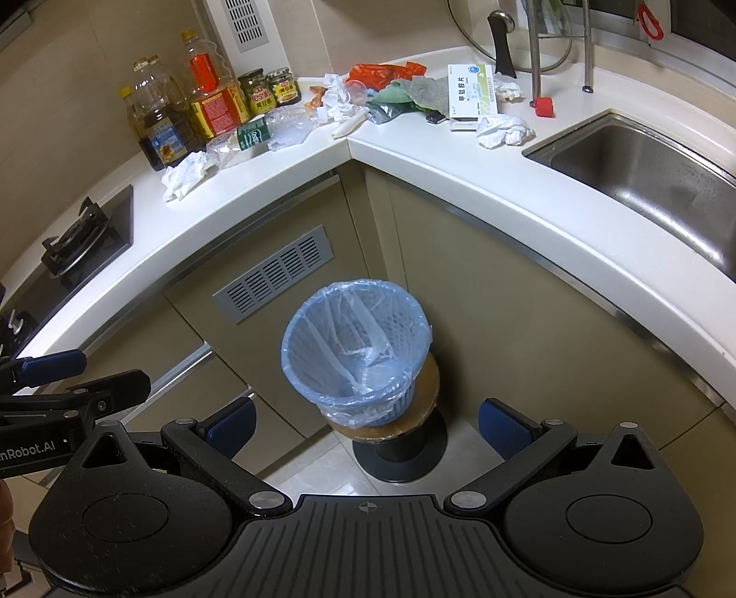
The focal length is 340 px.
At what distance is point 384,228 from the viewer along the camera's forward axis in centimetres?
64.7

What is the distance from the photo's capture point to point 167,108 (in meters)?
0.541

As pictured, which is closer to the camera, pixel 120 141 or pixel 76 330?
pixel 76 330

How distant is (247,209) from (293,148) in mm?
143

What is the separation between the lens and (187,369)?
0.590 m

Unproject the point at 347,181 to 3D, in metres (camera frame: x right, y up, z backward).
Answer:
(-0.030, 0.239, -0.569)

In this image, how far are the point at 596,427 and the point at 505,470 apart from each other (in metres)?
0.460

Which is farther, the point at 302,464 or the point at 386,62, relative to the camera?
the point at 302,464

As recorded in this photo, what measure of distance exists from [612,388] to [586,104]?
1.798ft

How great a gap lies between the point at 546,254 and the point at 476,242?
13.3 cm

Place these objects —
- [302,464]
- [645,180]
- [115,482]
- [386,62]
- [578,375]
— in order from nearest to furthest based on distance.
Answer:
[115,482]
[578,375]
[645,180]
[386,62]
[302,464]

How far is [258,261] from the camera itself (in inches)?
22.07

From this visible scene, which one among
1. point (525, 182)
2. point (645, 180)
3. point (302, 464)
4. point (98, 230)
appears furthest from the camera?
point (302, 464)

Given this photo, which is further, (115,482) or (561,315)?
(561,315)

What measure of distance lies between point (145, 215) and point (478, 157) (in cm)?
57.7

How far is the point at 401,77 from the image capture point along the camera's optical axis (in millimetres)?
563

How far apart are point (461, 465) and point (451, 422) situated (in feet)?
0.481

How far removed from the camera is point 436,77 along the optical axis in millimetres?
665

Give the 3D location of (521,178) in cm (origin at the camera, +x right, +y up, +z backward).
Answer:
(17.7, 15.7, -33.7)

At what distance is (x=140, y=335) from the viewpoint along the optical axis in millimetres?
488

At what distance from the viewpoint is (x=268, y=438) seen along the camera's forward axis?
87.5 cm

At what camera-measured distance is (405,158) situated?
410 millimetres

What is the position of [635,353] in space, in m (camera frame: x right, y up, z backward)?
(0.280, -0.036, -0.274)
